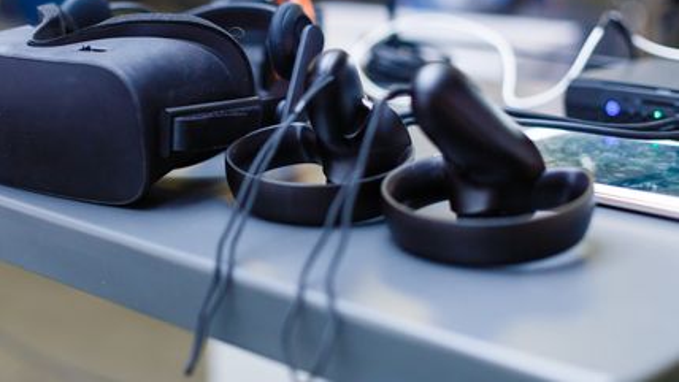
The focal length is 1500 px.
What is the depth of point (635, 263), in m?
0.83
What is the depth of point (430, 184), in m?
0.88
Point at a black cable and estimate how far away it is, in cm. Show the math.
Position in the image: (238, 225)
Edges: (184, 371), (318, 80)
Apparent size = √((318 - 184)² + (371 - 80)²) = 320 px
Real size ≈ 18.3 cm
Distance = focal length × real size / apparent size = 1500 × 18.3 / 320 = 85.8 cm
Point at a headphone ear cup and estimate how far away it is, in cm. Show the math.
Position in the image: (286, 37)
Edges: (278, 73), (292, 3)
Apparent size = √((292 - 278)² + (73 - 3)²) = 71 px
Real size ≈ 4.6 cm
Distance = focal length × real size / apparent size = 1500 × 4.6 / 71 = 97.2 cm
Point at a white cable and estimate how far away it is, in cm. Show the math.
Position in the image: (486, 38)
Edges: (359, 42), (584, 67)
Apparent size = √((584 - 359)² + (67 - 42)²) = 226 px
Real size ≈ 21.4 cm
Distance = focal length × real size / apparent size = 1500 × 21.4 / 226 = 142.0 cm
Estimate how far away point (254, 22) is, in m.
1.13
